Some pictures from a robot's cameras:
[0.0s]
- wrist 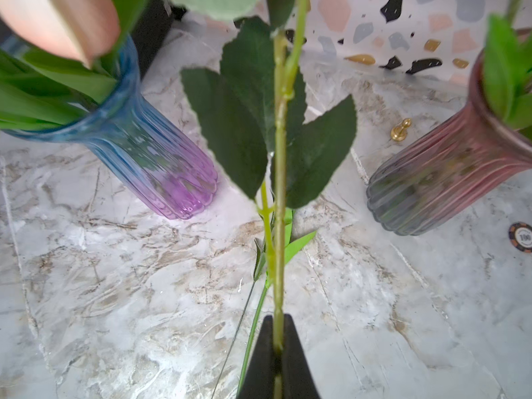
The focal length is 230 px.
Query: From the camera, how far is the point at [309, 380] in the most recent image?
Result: 6.2 centimeters
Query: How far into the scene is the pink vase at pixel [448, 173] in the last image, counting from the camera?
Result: 19.2 centimeters
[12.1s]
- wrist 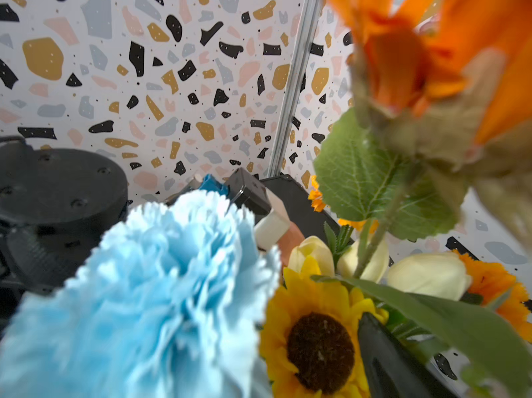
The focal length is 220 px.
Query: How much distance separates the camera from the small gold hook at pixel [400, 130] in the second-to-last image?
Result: 35.1 centimeters
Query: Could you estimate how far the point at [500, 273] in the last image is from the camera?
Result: 18.1 centimeters
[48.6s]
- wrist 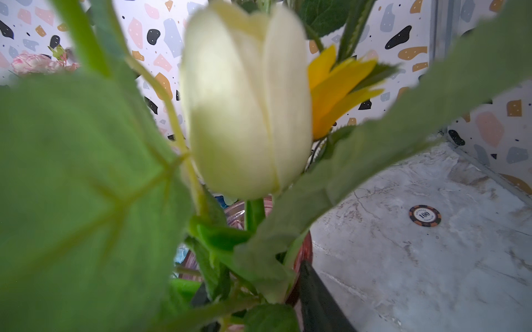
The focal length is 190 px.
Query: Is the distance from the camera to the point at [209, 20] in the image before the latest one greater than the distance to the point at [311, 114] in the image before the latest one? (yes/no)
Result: no
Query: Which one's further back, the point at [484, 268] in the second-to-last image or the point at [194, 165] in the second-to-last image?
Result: the point at [194, 165] in the second-to-last image
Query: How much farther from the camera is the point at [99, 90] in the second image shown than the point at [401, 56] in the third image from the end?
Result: 6.2 centimeters
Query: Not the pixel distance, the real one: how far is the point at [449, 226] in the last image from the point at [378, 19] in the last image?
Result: 37.6 centimeters
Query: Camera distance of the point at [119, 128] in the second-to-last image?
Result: 51.7 centimeters
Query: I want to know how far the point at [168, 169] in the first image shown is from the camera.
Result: 25.4 centimeters
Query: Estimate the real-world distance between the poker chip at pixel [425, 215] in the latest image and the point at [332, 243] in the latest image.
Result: 15.4 centimeters
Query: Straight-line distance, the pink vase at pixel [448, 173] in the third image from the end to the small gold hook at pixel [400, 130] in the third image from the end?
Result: 18.7 centimeters
